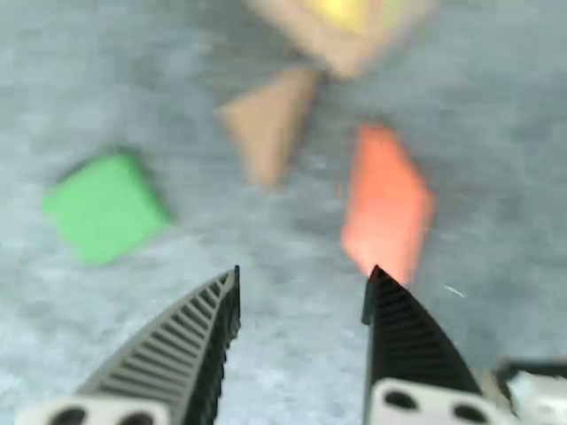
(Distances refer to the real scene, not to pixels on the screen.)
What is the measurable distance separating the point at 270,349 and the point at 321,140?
0.332 ft

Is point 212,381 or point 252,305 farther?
point 252,305

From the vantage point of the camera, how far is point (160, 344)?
0.297ft

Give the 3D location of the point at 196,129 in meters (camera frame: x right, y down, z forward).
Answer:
(-0.028, -0.029, 0.147)

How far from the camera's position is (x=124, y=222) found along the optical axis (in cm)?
16.0

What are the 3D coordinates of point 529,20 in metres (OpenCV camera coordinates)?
(0.078, -0.058, 0.123)

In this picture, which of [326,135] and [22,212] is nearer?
[326,135]

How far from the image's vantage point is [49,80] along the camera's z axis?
14.5 centimetres

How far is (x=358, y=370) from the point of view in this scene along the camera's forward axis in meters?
0.190

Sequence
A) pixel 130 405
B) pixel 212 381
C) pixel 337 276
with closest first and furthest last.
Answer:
pixel 130 405 → pixel 212 381 → pixel 337 276

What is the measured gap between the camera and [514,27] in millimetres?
124

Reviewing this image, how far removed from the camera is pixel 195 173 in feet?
0.506

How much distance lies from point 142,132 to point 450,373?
0.124 m

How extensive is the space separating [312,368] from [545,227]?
0.116 m

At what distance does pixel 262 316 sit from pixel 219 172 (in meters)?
0.069

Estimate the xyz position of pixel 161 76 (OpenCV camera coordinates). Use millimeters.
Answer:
(-39, -46, 141)

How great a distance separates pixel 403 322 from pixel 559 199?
0.097m

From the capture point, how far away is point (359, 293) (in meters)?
0.171

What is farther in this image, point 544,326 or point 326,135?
point 544,326

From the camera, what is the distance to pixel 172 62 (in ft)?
0.455

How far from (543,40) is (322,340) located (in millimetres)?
141

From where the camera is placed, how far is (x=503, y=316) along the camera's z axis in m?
0.176

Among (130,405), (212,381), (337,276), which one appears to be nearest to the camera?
(130,405)
